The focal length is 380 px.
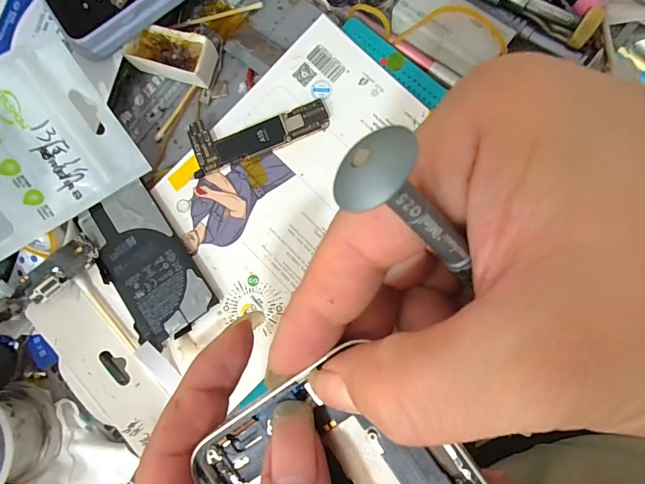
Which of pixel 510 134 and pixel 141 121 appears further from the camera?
pixel 141 121

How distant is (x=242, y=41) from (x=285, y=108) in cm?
5.6

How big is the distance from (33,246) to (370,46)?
21.2cm

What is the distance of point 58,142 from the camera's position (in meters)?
0.20

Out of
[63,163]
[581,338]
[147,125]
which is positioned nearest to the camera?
[581,338]

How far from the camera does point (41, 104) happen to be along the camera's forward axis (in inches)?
7.69

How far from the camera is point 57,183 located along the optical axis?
20.0 cm

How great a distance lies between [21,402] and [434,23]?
0.979 ft

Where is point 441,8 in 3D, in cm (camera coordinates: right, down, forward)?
(6.2, -12.2, 21.0)

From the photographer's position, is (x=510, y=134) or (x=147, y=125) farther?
(x=147, y=125)

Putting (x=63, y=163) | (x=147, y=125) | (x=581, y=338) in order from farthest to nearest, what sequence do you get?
(x=147, y=125)
(x=63, y=163)
(x=581, y=338)

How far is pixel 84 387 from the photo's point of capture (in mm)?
187

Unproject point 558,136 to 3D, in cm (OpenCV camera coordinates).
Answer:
(4.2, -1.9, 7.1)

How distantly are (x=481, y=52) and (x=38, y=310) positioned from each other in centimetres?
26.9

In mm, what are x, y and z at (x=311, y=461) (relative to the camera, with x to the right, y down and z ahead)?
(-3, 59, 100)

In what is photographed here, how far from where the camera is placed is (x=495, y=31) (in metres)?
0.21

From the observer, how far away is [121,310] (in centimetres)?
20.3

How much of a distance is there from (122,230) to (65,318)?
0.184 ft

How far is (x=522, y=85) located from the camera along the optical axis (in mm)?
74

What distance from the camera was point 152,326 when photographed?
7.70 inches

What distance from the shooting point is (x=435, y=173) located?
8.0 cm

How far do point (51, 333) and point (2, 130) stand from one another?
4.20 inches

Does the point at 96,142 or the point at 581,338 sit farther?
the point at 96,142
